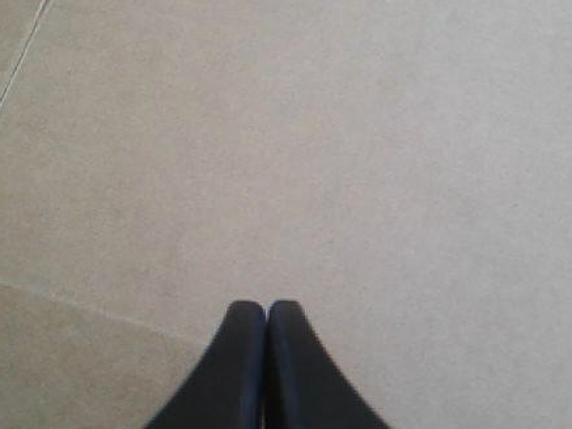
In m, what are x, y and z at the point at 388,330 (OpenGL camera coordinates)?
(0.038, -0.043, -0.249)

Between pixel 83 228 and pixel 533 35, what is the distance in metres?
0.207

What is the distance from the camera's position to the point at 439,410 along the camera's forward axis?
9.49 inches

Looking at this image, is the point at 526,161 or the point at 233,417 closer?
the point at 233,417

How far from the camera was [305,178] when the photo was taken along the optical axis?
0.873ft

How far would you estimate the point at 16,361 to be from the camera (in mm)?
249

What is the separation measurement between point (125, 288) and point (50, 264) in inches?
1.29

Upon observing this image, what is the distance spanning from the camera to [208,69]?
281mm

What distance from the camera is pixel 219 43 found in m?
0.285

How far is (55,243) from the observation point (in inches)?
10.31

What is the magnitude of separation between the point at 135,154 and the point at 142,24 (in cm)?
6.4

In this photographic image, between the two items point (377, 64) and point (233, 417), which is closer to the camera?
point (233, 417)

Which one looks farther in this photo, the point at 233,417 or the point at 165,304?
the point at 165,304

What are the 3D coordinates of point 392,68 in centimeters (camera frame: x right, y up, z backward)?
(4.6, 6.3, -27.8)

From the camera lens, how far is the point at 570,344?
0.246m

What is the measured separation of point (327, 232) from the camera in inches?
10.21

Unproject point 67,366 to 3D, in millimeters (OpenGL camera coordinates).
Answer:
(-83, -58, -248)

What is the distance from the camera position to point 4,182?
27.0cm

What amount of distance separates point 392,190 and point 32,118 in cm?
15.8

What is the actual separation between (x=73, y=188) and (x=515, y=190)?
0.590 ft

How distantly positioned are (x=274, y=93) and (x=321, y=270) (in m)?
0.079
